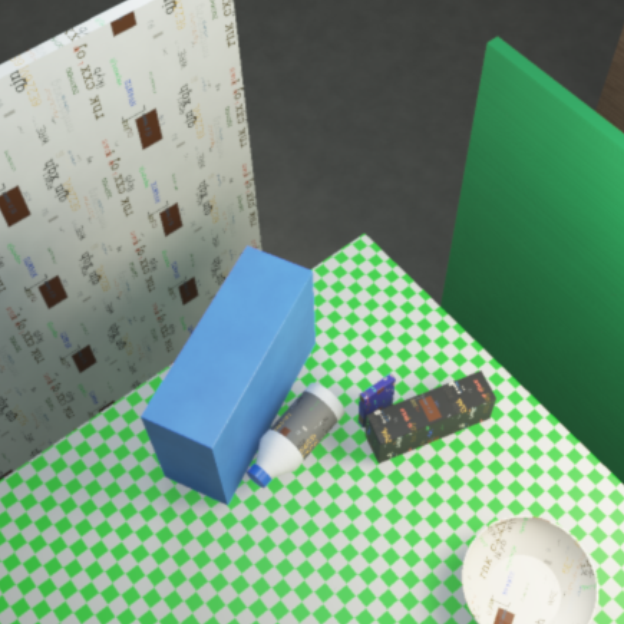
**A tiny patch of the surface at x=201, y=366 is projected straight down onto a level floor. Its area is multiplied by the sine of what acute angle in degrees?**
90 degrees

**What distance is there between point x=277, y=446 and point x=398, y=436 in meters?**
0.15 m

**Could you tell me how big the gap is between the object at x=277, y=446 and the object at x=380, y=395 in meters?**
0.02 m

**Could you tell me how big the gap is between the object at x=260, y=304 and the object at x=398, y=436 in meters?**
0.12 m

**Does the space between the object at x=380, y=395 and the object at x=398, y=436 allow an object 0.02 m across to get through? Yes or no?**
no

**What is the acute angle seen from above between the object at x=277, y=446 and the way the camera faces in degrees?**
41 degrees

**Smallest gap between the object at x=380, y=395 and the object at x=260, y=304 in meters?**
0.10 m

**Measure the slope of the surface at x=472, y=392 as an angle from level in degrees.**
0 degrees

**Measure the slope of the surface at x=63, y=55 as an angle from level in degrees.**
89 degrees

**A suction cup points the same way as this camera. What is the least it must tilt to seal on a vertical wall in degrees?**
59 degrees

